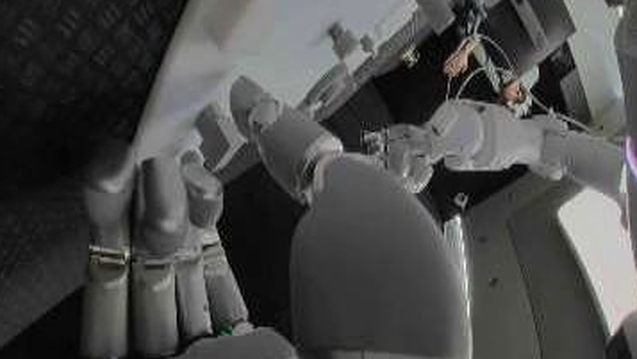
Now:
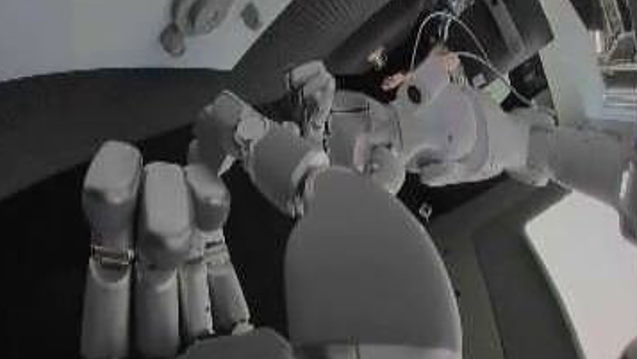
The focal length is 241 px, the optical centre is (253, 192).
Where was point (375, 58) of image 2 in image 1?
[408, 56]
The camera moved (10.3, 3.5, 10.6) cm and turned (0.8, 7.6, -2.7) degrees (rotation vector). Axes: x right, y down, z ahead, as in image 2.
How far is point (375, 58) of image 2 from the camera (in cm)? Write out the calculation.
Match in image 1: (408, 56)
Lens distortion: too large to triangulate
Depth by eye ~ 152.7 cm
